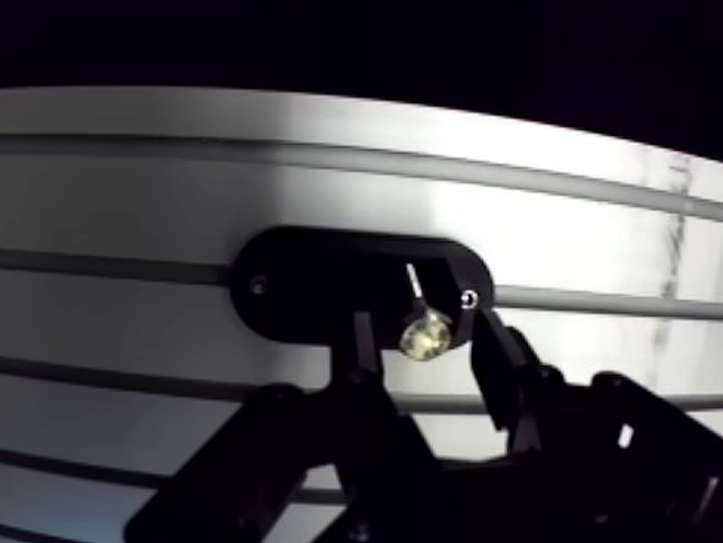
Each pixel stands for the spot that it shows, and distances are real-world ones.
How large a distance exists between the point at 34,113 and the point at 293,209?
0.117 metres

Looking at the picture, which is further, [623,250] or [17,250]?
[623,250]

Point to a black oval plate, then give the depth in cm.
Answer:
(293, 284), 21.4 cm

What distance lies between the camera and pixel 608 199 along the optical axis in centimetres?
23.7

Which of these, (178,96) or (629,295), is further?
(629,295)

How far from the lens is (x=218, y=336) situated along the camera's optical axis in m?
0.226

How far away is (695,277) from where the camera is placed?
244mm

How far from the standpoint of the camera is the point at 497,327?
0.541ft

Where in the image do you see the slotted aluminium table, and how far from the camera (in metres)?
[147, 203], 0.212 metres

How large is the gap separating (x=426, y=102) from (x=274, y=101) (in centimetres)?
6.0

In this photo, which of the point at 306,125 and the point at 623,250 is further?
the point at 623,250

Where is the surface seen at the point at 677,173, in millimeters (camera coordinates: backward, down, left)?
(-232, -46, -148)

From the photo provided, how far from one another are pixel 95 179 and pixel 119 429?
0.110 m

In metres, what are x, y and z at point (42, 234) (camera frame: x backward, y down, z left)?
(-0.209, -0.016, 0.133)

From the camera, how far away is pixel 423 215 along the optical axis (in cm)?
22.4

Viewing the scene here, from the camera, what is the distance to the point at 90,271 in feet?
0.722

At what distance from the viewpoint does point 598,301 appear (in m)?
0.246

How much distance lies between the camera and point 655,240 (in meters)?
0.237

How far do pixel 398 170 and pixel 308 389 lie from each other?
3.83 inches

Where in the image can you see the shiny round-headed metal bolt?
(425, 335)
